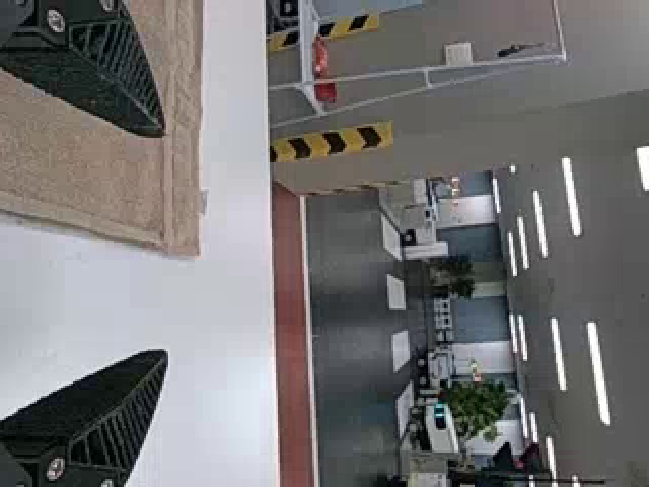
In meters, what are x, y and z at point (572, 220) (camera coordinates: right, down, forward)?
(3.456, -0.324, 5.974)

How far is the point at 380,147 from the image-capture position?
233.3 centimetres

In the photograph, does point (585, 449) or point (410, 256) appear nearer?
point (585, 449)

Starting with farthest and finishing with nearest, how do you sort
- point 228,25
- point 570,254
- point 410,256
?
point 410,256 > point 570,254 > point 228,25

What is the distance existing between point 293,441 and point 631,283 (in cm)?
373.2

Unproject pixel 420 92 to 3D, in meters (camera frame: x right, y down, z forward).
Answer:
(0.487, -0.762, 2.198)

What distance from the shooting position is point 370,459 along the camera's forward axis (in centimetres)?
443.2

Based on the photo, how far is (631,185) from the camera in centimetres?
401.4

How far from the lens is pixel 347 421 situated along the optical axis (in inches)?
151.11

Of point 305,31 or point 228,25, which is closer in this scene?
point 228,25

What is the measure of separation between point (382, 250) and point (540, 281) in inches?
166.09

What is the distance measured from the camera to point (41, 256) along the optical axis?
0.877 ft

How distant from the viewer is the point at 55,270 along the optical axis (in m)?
0.276

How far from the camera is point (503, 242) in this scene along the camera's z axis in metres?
10.345

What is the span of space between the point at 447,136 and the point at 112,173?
215.7cm

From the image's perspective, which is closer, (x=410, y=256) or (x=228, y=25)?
(x=228, y=25)

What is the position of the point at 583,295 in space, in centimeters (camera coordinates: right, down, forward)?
(364.8, 73.0, 605.4)

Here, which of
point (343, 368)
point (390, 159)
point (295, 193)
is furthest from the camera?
point (343, 368)

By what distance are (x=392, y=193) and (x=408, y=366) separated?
3.179 m

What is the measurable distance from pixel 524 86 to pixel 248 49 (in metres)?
1.864

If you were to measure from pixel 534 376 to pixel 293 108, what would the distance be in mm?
9093

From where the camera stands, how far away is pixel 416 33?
226.3 centimetres

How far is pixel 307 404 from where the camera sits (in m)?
2.942
